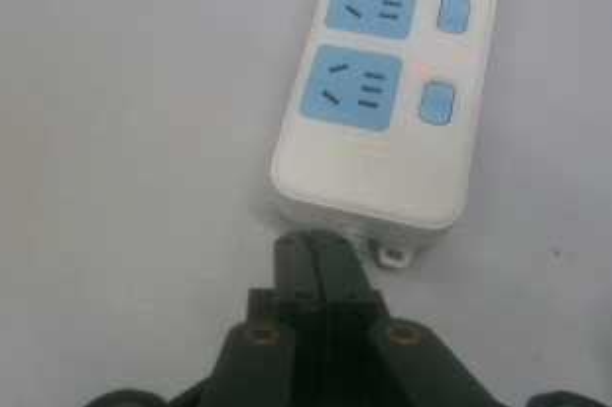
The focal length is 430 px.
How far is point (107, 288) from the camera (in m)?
0.18
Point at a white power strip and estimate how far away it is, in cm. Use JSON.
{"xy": [370, 164], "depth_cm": 15.4}
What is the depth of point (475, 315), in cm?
16.4
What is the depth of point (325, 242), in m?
0.12
